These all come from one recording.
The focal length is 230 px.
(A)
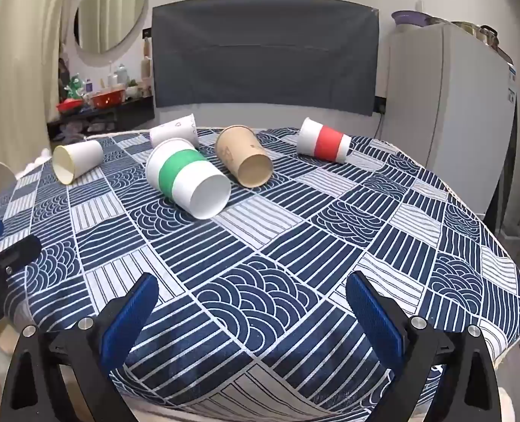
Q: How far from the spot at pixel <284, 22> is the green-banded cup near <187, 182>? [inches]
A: ~42.4 inches
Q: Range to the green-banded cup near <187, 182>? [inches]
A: 8.6 inches, roughly.
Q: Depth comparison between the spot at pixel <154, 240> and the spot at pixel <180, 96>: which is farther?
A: The spot at pixel <180, 96>, by depth.
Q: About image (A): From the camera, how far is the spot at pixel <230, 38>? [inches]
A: Close to 35.1 inches.
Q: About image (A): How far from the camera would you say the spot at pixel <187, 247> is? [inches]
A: Roughly 8.2 inches from the viewpoint.
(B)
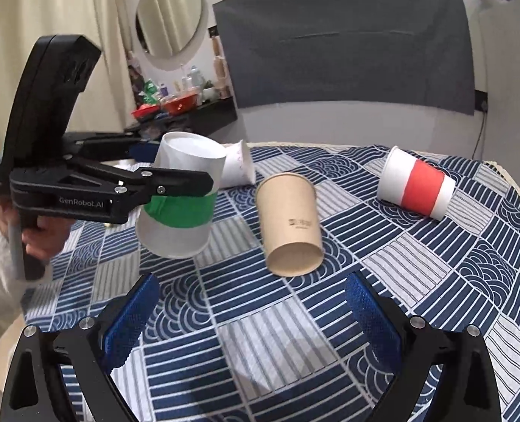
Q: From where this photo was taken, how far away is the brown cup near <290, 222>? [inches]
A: About 7.6 inches.
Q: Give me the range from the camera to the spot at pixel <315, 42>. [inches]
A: The depth is 30.1 inches.
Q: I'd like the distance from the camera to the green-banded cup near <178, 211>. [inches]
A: Estimated at 6.5 inches.
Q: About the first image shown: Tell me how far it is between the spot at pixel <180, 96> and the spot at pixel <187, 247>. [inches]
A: 44.3 inches
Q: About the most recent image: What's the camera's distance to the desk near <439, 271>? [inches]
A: Close to 6.7 inches.
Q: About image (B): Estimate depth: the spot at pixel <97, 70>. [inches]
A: 35.5 inches, roughly.
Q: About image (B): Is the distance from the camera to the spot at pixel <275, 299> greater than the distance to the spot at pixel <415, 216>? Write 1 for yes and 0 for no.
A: 0
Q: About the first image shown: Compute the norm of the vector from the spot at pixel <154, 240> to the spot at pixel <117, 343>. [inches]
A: approx 6.3 inches
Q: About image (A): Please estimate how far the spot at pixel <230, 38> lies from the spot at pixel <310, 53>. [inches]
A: It's about 15.3 inches.
